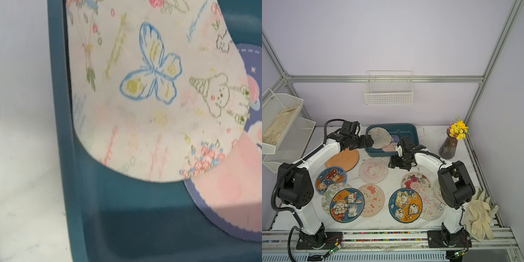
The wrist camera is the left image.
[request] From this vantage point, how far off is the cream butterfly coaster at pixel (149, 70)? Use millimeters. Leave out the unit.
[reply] 246
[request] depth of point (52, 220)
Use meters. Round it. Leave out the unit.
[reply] 0.23
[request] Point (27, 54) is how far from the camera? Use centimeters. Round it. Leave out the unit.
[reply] 26
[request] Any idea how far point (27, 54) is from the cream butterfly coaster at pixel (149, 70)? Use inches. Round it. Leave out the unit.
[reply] 4
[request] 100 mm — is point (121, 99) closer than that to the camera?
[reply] Nope.
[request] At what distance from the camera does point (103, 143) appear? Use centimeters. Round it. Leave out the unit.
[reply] 23
